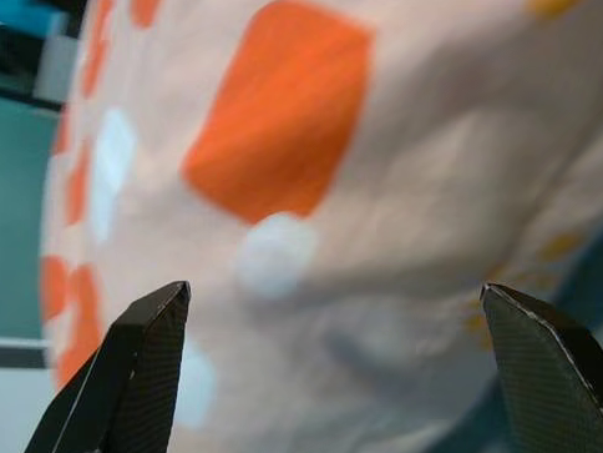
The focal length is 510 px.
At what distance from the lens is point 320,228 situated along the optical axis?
123mm

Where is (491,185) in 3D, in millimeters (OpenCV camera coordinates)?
(40, -9, 105)

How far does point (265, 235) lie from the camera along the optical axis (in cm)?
13.3

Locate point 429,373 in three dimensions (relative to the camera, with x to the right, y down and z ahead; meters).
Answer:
(0.034, 0.040, 0.133)

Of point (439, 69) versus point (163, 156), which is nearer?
point (439, 69)

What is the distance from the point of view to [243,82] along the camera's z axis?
13.6 centimetres

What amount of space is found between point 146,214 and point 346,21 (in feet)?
0.32

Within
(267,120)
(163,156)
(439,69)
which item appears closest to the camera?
(439,69)

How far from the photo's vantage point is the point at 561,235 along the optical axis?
113mm

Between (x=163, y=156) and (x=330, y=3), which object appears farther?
(x=163, y=156)

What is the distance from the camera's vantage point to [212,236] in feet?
0.48

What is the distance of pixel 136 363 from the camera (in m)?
0.08

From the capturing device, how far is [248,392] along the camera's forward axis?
0.15 meters

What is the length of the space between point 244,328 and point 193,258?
28 mm

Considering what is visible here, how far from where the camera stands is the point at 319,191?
4.78 inches

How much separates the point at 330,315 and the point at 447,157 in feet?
0.17

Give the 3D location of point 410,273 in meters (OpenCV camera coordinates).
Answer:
(0.025, 0.011, 0.117)

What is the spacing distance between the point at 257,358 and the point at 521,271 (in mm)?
75

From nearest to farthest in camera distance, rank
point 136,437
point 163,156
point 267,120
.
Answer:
1. point 136,437
2. point 267,120
3. point 163,156

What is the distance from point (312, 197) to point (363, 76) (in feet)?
0.10

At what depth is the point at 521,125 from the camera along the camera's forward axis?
0.10 meters

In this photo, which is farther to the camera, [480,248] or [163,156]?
[163,156]

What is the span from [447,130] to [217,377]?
0.10 m
